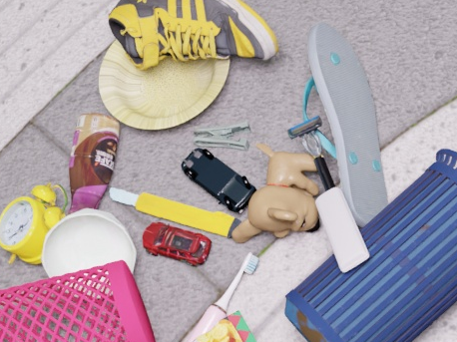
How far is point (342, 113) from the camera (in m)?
1.09
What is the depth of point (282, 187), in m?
1.05
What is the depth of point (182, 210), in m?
1.17
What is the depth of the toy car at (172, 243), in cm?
114.9
